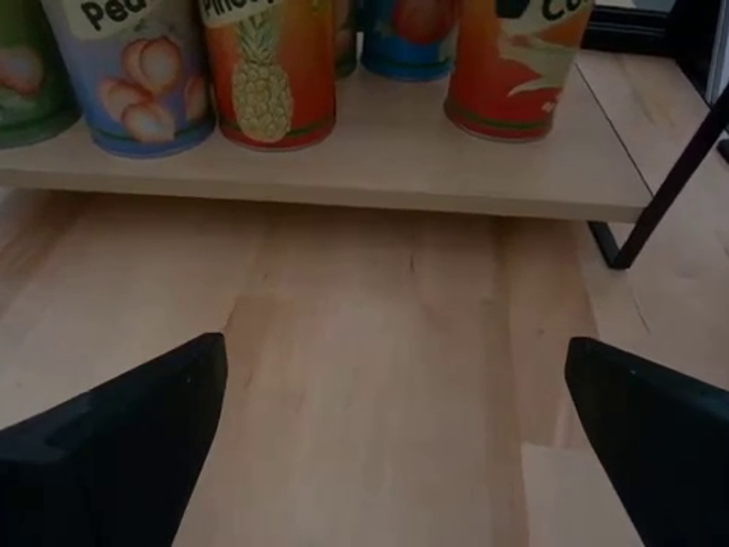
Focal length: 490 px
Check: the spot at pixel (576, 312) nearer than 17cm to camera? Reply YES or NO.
NO
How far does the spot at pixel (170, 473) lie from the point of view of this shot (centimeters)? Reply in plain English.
Measured from the camera, the spot at pixel (170, 473) is 8.1cm away.
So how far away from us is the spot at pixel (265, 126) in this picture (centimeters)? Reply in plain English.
In this image, the depth of the spot at pixel (265, 126) is roughly 26.0cm.
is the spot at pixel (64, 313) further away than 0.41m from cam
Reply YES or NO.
NO
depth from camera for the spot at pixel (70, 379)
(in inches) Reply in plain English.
Relative to the camera, the spot at pixel (70, 379) sits at a depth of 8.3in.
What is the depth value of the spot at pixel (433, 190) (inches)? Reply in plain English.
The spot at pixel (433, 190) is at a depth of 10.0in.
